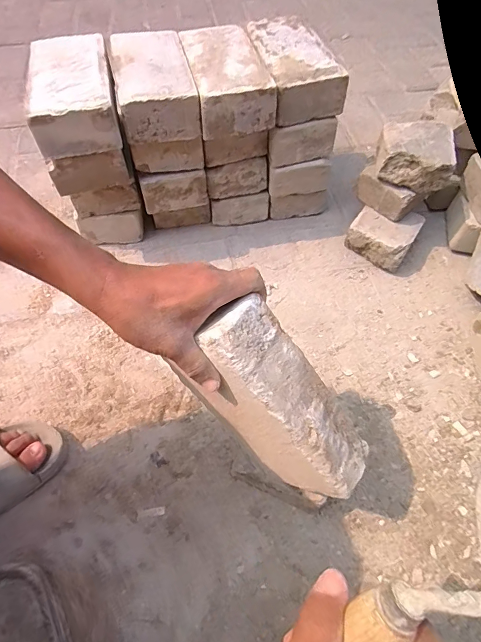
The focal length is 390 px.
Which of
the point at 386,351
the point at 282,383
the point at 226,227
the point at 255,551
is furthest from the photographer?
the point at 226,227

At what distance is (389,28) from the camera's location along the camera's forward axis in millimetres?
1109

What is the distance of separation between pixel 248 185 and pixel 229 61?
179 millimetres

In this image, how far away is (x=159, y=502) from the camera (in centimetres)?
48.6

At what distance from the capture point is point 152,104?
0.503 m

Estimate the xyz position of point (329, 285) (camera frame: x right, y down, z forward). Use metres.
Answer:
(0.152, -0.060, 0.667)

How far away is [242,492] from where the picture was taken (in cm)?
49.0

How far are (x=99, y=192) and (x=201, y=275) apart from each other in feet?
1.319

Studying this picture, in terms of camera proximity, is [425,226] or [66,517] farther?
[425,226]

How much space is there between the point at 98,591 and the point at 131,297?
0.361m

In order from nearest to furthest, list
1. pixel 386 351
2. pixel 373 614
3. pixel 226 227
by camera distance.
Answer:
pixel 373 614 → pixel 386 351 → pixel 226 227

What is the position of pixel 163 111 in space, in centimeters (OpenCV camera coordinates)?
(-10.1, -27.5, 51.1)

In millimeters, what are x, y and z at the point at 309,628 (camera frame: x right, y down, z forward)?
(35, 156, 198)

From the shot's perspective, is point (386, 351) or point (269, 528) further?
point (386, 351)

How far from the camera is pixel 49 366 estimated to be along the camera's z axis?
58.9cm

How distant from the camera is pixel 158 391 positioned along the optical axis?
0.566 m

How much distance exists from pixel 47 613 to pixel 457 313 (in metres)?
0.689

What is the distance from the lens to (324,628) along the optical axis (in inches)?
7.73

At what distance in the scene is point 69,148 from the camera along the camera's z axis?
511 millimetres

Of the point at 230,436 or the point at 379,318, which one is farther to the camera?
the point at 379,318

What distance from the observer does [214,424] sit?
0.538 meters

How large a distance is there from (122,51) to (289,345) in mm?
507

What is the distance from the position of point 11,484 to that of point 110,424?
0.429ft
